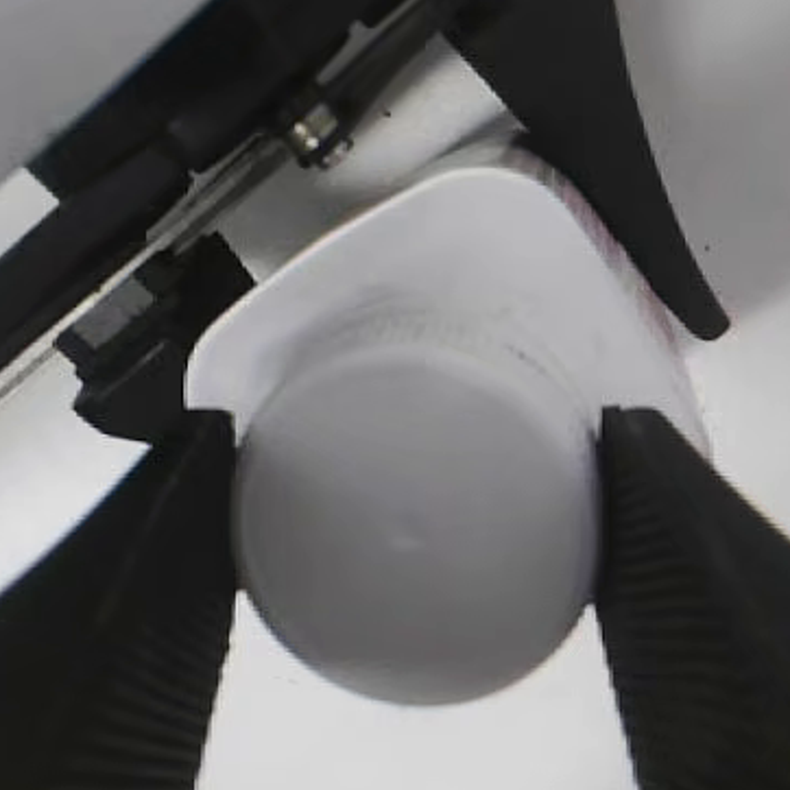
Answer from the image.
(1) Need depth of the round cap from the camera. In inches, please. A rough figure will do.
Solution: 4 inches
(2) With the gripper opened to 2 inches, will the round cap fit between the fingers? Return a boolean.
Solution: true
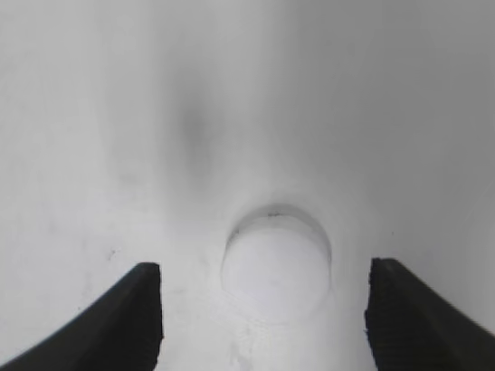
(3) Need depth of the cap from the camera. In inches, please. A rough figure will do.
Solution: 6 inches
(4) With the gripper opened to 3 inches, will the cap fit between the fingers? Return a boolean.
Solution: true
